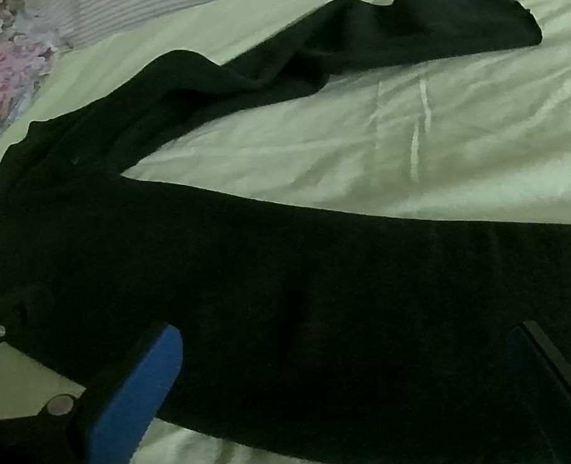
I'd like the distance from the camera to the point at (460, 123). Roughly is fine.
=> about 292 mm
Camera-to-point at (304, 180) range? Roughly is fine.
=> about 311 mm
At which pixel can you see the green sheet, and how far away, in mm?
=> (536, 125), 264 mm
